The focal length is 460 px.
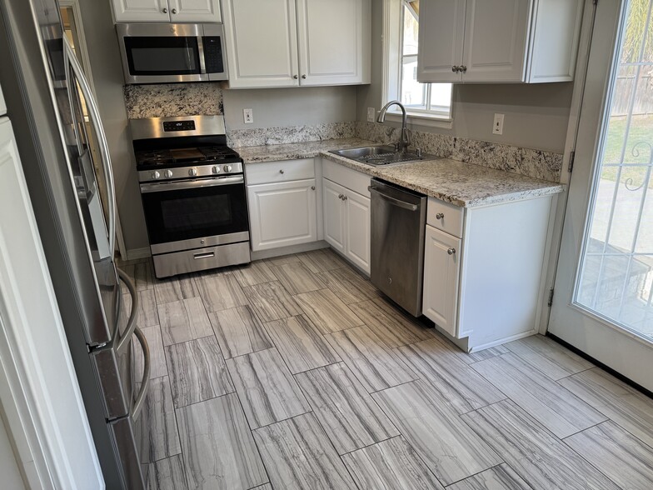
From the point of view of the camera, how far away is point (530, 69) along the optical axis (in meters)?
2.13

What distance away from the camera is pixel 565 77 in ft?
7.22

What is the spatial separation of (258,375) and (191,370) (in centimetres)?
37

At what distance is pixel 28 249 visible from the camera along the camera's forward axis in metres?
1.06

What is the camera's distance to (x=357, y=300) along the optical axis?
3137 millimetres

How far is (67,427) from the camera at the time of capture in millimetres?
1153

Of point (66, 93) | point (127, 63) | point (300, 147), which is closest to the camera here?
point (66, 93)

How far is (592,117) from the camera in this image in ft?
7.06

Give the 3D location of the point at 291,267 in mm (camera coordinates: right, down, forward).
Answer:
(-277, 183, 3711)

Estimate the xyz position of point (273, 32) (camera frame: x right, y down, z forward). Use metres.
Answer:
(-0.40, -1.59, 3.47)

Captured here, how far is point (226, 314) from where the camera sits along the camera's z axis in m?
3.00

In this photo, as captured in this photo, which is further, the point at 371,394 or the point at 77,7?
the point at 77,7

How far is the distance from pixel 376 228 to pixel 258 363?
1117 millimetres

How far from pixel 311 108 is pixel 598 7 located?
2.45m

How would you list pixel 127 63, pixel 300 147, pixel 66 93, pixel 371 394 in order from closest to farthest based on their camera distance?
pixel 66 93 < pixel 371 394 < pixel 127 63 < pixel 300 147

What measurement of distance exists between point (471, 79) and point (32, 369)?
2310 millimetres

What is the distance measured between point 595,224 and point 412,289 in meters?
0.98

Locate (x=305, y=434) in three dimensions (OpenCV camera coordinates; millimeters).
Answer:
(-91, 808, 1976)

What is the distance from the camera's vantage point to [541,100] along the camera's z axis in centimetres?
240

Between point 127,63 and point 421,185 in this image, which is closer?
point 421,185

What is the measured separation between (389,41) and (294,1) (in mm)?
782

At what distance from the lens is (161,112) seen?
3.71 metres

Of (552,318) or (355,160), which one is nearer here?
(552,318)
